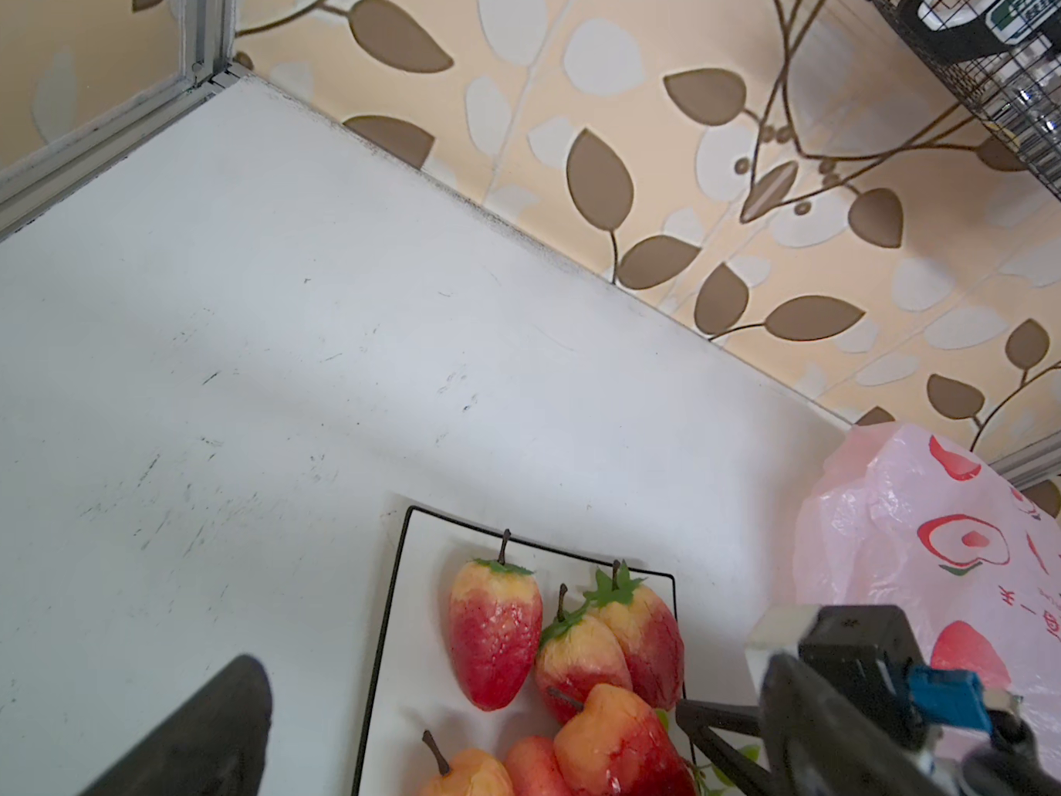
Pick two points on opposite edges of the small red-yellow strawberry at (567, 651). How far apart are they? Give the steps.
Real size ≈ 4.8 cm
Opposite edges: (535, 669), (609, 630)
Size in pixels = √((609 - 535)² + (669 - 630)²) = 84 px
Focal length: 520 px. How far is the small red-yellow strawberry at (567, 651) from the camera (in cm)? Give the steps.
Distance from the camera = focal length × real size / size in pixels = 520 × 4.8 / 84 = 29.7 cm
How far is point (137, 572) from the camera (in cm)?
26.5
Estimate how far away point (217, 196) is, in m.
0.43
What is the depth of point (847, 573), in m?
0.45
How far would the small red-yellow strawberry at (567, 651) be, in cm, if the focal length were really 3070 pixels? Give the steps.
Distance from the camera = focal length × real size / size in pixels = 3070 × 4.8 / 84 = 175.4 cm
